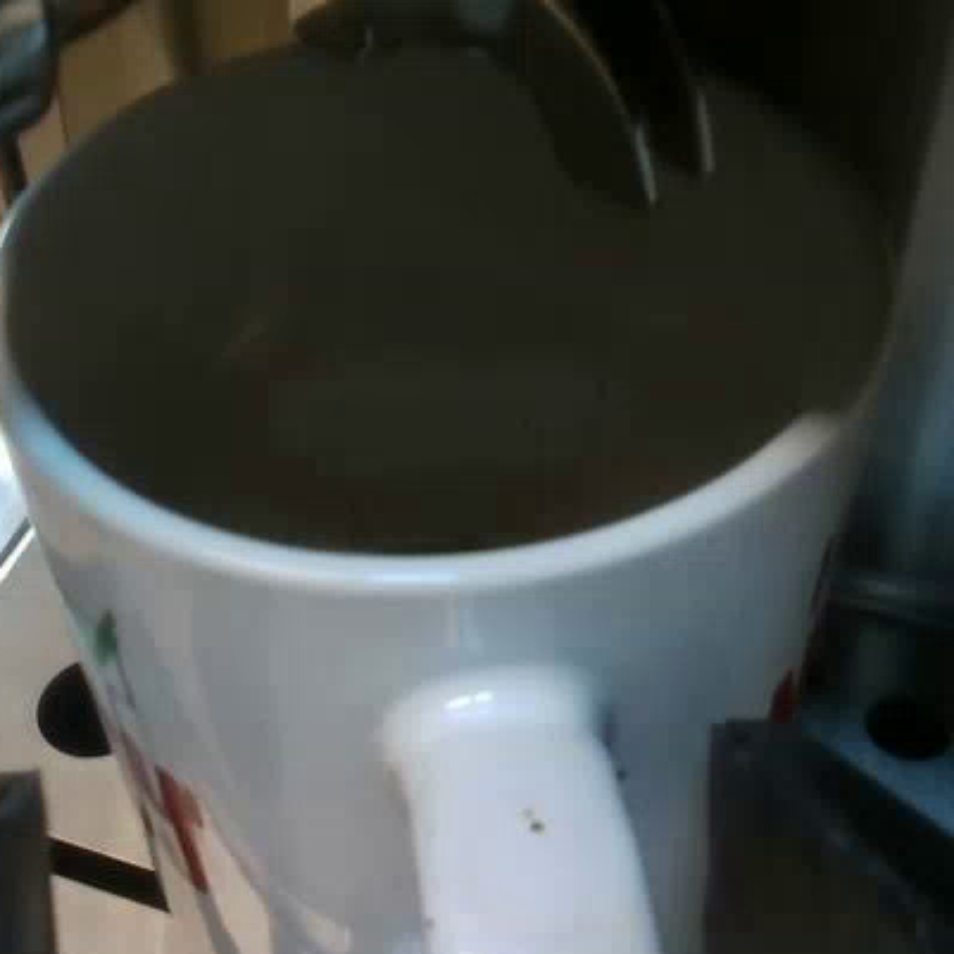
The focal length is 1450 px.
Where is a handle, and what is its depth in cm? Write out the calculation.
Pixel: (512, 852)
Edge pixels: (416, 890), (638, 860)
Size in pixels = sqrt((638 - 416)**2 + (890 - 860)**2) = 224 px
Actual size ~ 1.6 cm
Depth = focal length * actual size / size in pixels = 1450 * 1.6 / 224 = 10.4 cm
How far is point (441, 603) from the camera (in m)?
0.107
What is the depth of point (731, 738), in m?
0.113
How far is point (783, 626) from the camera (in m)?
0.131
